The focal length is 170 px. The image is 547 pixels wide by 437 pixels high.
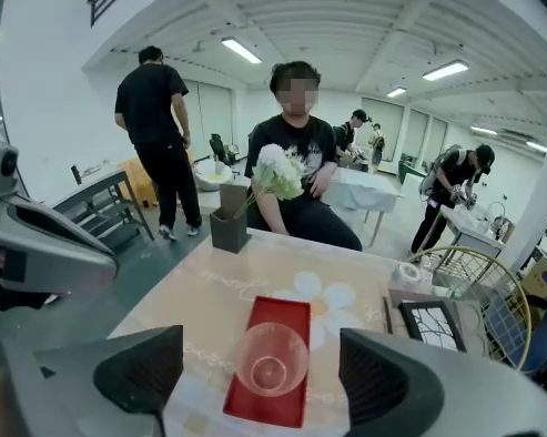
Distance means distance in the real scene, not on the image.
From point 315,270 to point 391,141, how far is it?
6083 millimetres

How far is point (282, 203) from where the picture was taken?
805 mm

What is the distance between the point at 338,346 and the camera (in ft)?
0.711

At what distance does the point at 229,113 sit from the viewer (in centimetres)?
461.0

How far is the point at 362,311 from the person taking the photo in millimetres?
276

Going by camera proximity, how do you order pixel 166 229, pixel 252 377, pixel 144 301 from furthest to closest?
1. pixel 166 229
2. pixel 144 301
3. pixel 252 377

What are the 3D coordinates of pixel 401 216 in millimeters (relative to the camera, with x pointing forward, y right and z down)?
(2567, 2186, -92)

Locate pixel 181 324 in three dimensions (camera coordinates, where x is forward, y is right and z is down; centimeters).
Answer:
(23.5, -16.3, 18.5)

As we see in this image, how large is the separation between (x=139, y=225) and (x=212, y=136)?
8.463 feet

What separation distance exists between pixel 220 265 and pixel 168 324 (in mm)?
175

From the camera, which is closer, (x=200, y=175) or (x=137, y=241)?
(x=137, y=241)

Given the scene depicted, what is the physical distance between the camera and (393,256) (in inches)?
66.45

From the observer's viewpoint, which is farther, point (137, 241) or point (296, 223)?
point (137, 241)

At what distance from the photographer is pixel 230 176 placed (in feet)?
11.116

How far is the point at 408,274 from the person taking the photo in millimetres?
330

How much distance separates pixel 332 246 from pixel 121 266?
1.794 m

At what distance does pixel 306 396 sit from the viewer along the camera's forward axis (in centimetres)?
15.1

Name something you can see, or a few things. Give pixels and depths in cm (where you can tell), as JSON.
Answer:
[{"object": "clear plastic cup", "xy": [271, 361]}, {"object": "red tray", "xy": [276, 310], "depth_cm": 27.4}, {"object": "person", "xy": [321, 145], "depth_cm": 82.7}]
